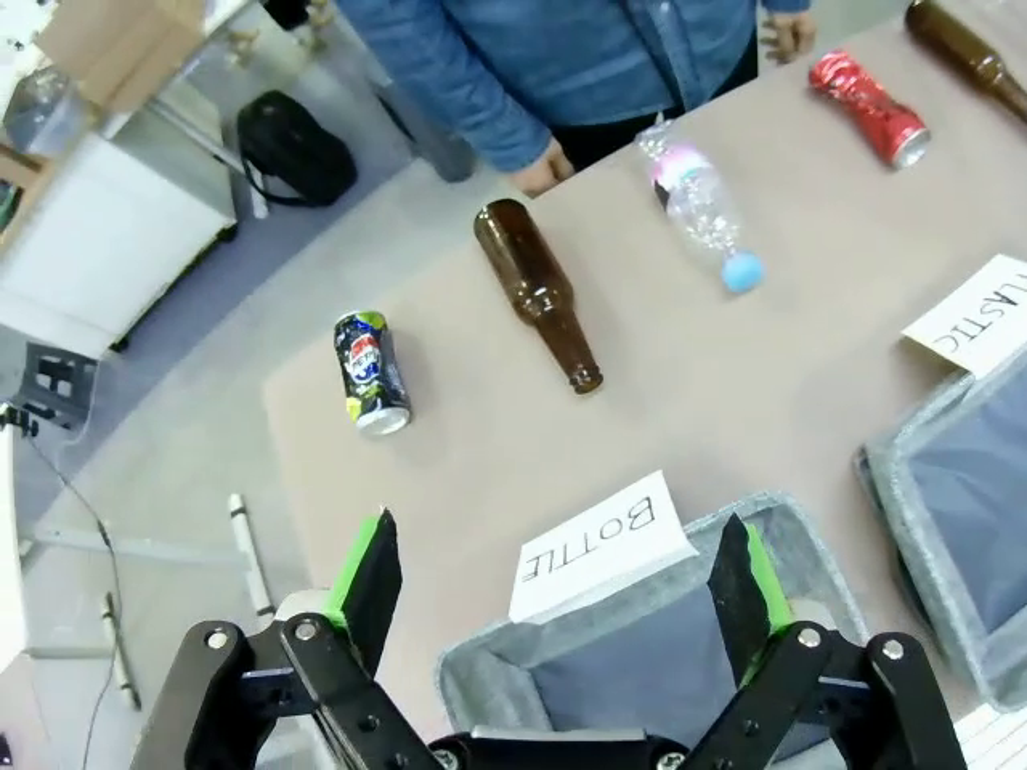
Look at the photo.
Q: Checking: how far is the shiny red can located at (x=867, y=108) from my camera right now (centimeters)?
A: About 41.1 centimeters
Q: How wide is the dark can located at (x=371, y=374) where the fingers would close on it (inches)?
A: About 2.0 inches
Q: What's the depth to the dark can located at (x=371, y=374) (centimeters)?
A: About 52.1 centimeters
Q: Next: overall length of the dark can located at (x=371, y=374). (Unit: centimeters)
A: About 12.1 centimeters
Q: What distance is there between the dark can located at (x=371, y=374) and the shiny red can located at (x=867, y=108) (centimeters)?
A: About 51.8 centimeters
